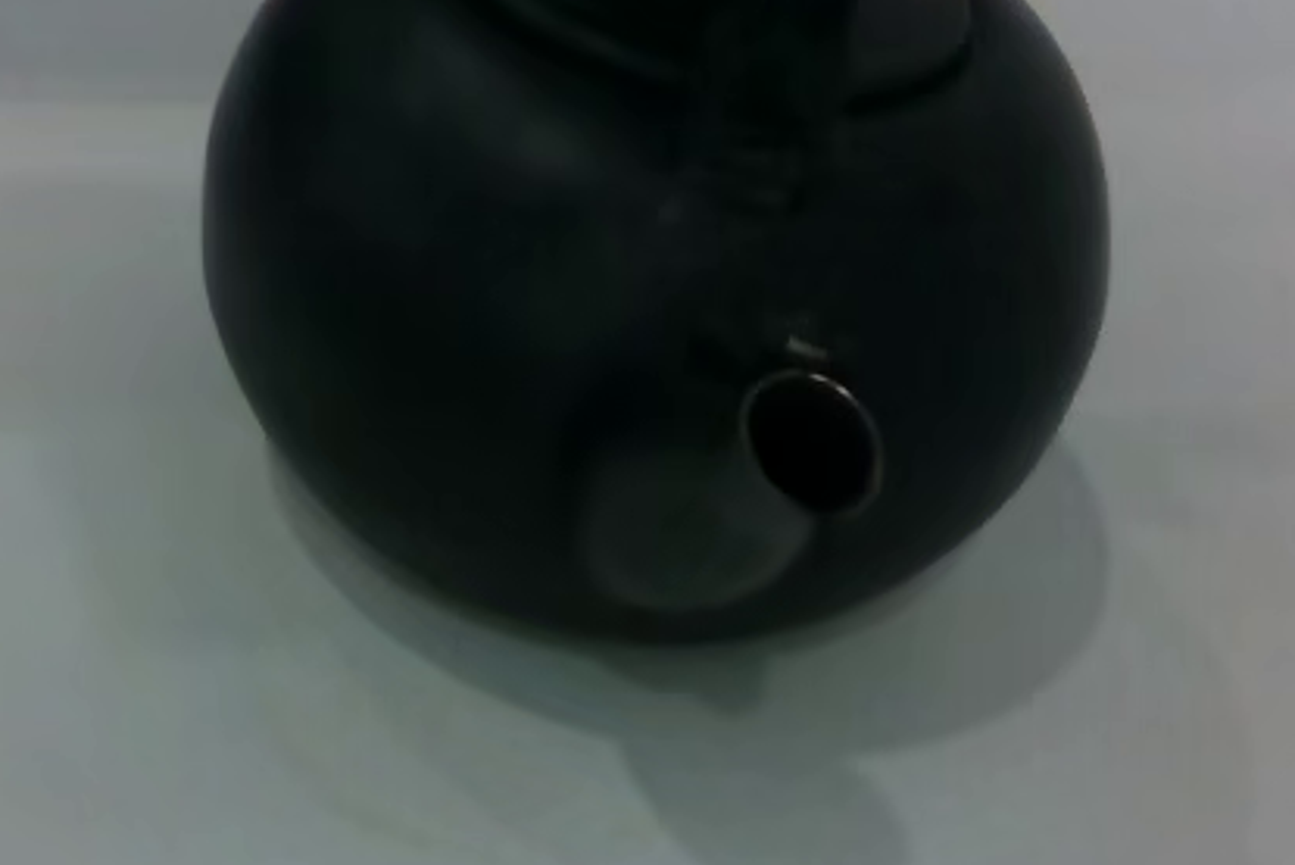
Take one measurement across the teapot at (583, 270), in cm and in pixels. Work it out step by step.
Actual size ~ 12.7 cm
Edges: (204, 270), (1106, 270)
Apparent size = 1106 - 204 = 902 px
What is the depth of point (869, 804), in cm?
27.6
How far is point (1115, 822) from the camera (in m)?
0.28
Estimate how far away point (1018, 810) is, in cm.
27.8
